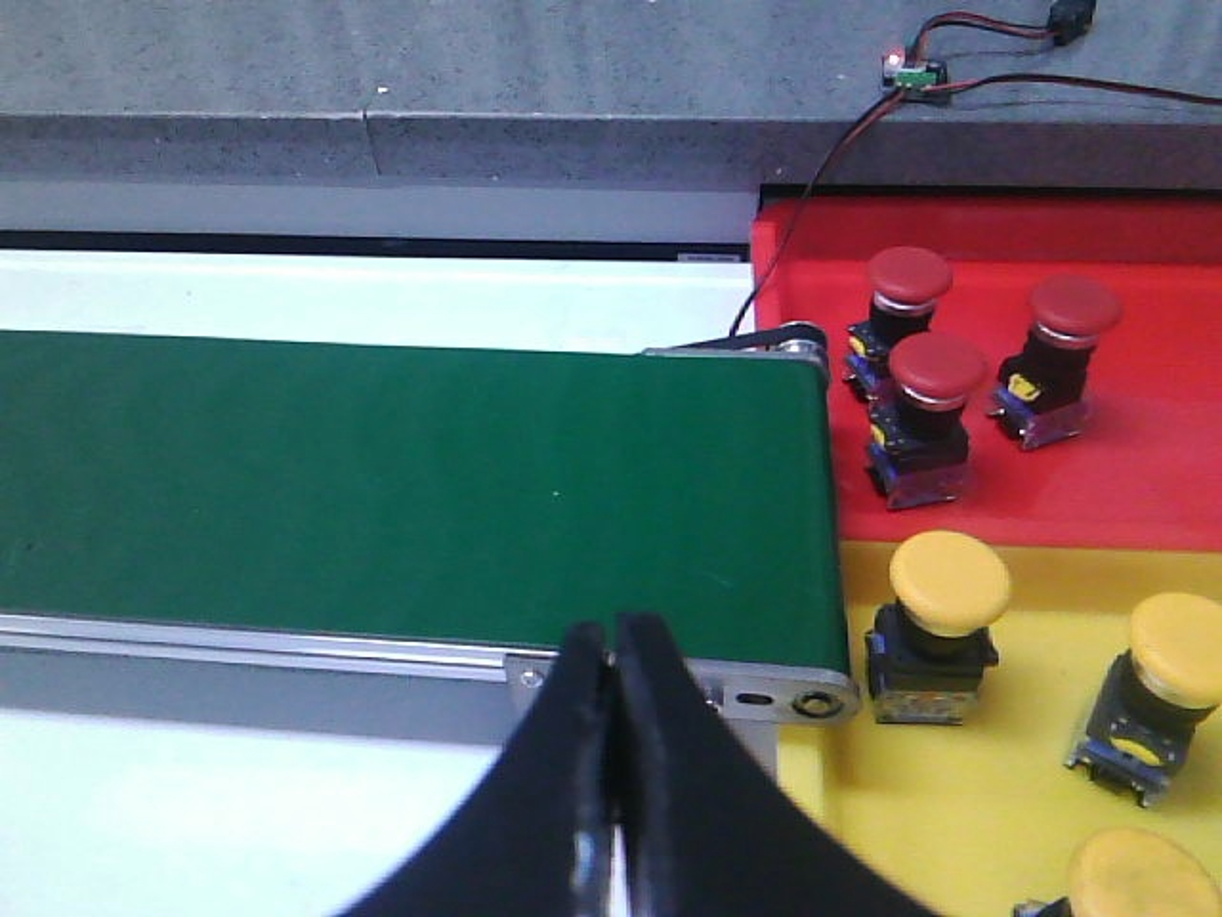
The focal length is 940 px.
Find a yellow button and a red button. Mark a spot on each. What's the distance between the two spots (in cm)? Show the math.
Yellow button: pixel (948, 577), depth ≈ 30.5 cm
Red button: pixel (913, 276), depth ≈ 42.2 cm
Difference in the image plane ≈ 12.0 cm
Depth difference = 42.2 − 30.5 = 11.7 cm
Distance = √(difference in the image plane² + depth difference²) = √(12.0² + 11.7²) = 16.8 cm
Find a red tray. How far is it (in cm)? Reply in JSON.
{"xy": [1135, 482], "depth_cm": 42.9}
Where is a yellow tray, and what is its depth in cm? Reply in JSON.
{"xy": [969, 812], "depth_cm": 32.8}
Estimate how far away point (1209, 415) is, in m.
0.456
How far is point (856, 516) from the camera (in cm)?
38.6
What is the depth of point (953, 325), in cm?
51.2
